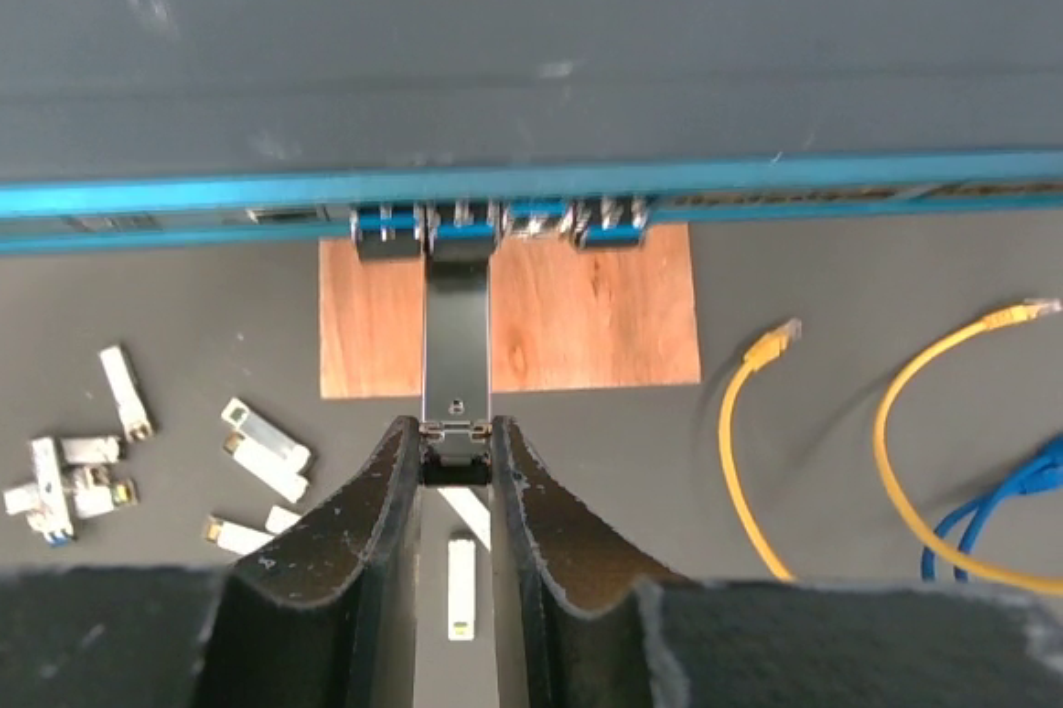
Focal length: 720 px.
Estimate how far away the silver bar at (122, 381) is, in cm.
41.2
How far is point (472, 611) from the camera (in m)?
0.404
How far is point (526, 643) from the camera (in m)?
0.060
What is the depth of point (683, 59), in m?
0.133
